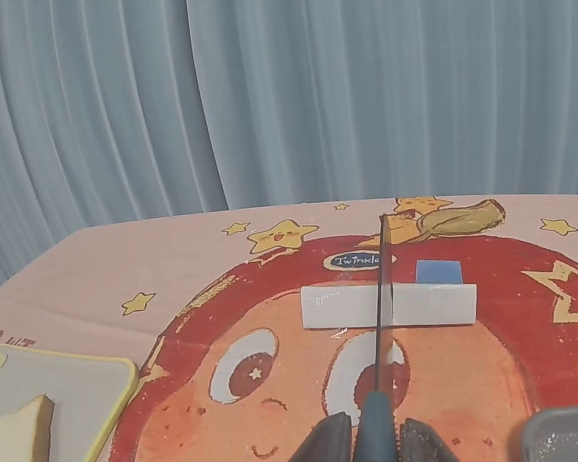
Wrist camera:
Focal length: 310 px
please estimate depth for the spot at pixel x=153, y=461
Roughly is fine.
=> About 15 cm
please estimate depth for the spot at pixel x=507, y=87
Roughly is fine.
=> About 63 cm
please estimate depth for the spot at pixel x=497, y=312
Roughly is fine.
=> About 18 cm
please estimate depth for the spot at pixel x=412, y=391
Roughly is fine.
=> About 15 cm
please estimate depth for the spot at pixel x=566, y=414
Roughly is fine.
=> About 9 cm
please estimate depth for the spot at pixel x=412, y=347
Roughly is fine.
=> About 17 cm
